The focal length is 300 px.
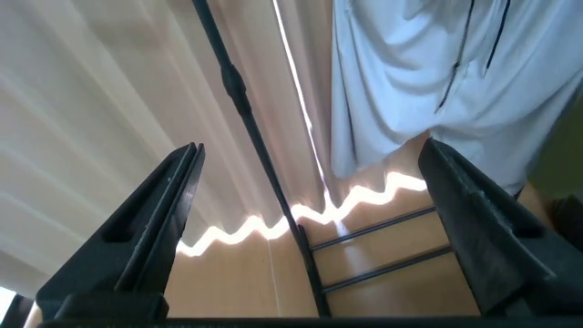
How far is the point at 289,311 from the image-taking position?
3.568ft

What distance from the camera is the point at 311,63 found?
82.9 centimetres

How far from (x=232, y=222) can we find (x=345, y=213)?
505 mm

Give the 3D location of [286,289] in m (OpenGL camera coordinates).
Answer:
(0.004, -0.486, -1.159)

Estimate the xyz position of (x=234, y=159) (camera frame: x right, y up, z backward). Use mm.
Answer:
(-183, 21, -1063)

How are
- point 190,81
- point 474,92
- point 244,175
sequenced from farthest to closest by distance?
point 244,175 → point 190,81 → point 474,92

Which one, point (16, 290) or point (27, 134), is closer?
point (27, 134)

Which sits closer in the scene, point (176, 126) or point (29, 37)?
point (29, 37)

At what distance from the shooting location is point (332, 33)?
0.75 metres

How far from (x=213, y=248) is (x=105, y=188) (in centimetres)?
54.8

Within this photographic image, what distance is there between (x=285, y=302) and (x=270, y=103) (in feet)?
2.44

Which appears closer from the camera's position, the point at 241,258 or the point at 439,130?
the point at 439,130

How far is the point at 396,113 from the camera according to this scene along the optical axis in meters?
0.72

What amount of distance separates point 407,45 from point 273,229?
3.180 feet

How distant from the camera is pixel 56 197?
3.308ft

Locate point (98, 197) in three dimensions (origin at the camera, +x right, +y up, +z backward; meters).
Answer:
(-0.667, -0.113, -1.055)

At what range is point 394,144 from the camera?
824 mm

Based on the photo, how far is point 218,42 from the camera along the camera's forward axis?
48.1cm

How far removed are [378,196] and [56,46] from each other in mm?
1191

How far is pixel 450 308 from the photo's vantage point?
3.146 ft

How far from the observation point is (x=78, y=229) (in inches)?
45.18

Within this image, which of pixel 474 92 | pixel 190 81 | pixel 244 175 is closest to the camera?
pixel 474 92

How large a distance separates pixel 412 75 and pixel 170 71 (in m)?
0.61
